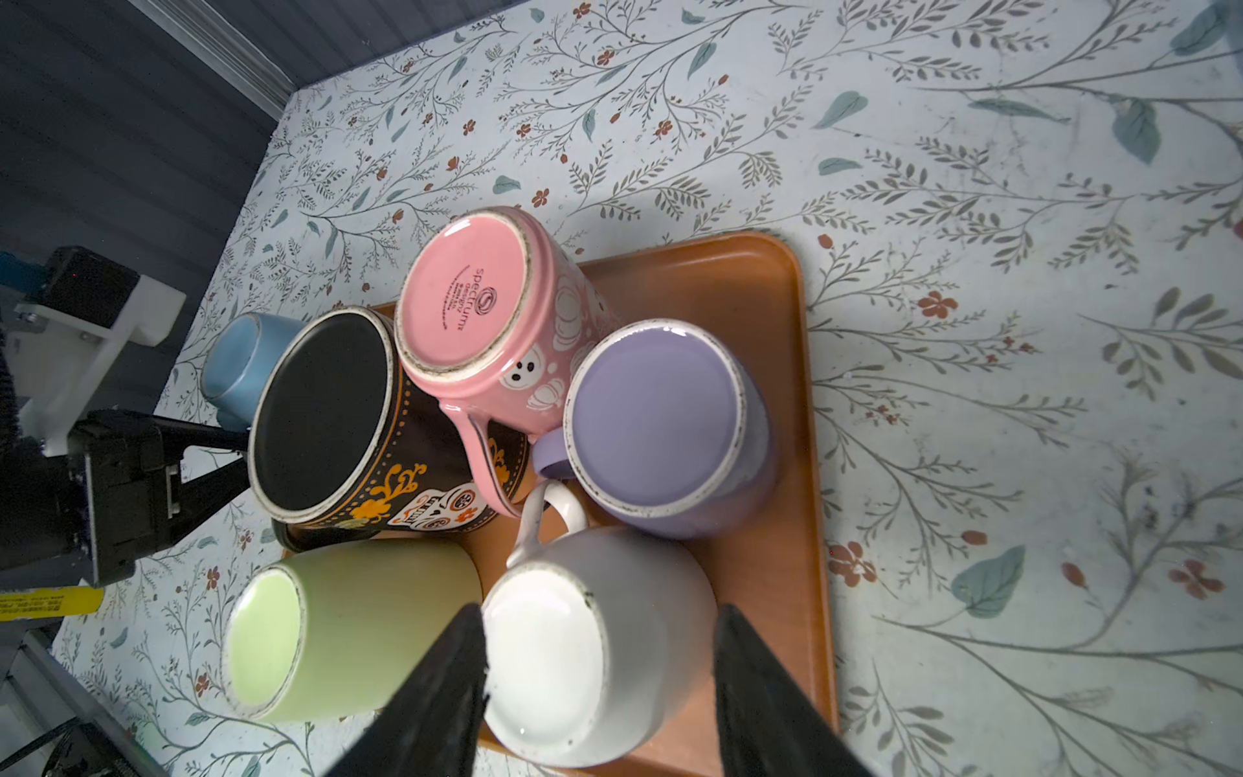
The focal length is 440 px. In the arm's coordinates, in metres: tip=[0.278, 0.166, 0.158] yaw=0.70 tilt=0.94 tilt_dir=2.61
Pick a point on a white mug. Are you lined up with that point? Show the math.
White mug: at (602, 603)
Where the gripper would land if it went straight down: (700, 599)
Error right in the image: about -0.018 m
Error up in the image: about 0.002 m
Image right, in the arm's axes = (cos(yaw), sin(yaw)) = (cos(0.70), sin(0.70)) = (0.765, 0.644)
Image up, in the arm's axes = (-sin(yaw), cos(yaw)) = (-0.644, 0.765)
Move = error right * image right + error up * image up = -0.018 * (0.765, 0.644) + 0.002 * (-0.644, 0.765) = (-0.015, -0.010) m
Target = tip + move = (0.278, 0.166) + (-0.015, -0.010) = (0.263, 0.156) m
Length of the move = sqrt((-0.015)^2 + (-0.010)^2) = 0.018 m
Lined up (within 0.02 m)? 0.018 < 0.02, so yes
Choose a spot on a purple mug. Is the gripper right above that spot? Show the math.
Purple mug: at (662, 441)
Where the gripper would land if it went straight down: (700, 599)
Error right in the image: about 0.002 m
Error up in the image: about 0.053 m
Image right, in the arm's axes = (cos(yaw), sin(yaw)) = (cos(0.70), sin(0.70)) = (0.765, 0.644)
Image up, in the arm's axes = (-sin(yaw), cos(yaw)) = (-0.644, 0.765)
Move = error right * image right + error up * image up = 0.002 * (0.765, 0.644) + 0.053 * (-0.644, 0.765) = (-0.033, 0.042) m
Target = tip + move = (0.278, 0.166) + (-0.033, 0.042) = (0.245, 0.208) m
Length of the move = sqrt((-0.033)^2 + 0.042^2) = 0.053 m
Lined up (within 0.02 m)? 0.053 >= 0.02, so no
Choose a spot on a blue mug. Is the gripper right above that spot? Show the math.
Blue mug: at (248, 349)
Where the gripper would land if it went straight down: (700, 599)
Error right in the image: about -0.257 m
Error up in the image: about 0.136 m
Image right, in the arm's axes = (cos(yaw), sin(yaw)) = (cos(0.70), sin(0.70)) = (0.765, 0.644)
Image up, in the arm's axes = (-sin(yaw), cos(yaw)) = (-0.644, 0.765)
Move = error right * image right + error up * image up = -0.257 * (0.765, 0.644) + 0.136 * (-0.644, 0.765) = (-0.284, -0.061) m
Target = tip + move = (0.278, 0.166) + (-0.284, -0.061) = (-0.006, 0.105) m
Length of the move = sqrt((-0.284)^2 + (-0.061)^2) = 0.290 m
Lined up (within 0.02 m)? 0.290 >= 0.02, so no
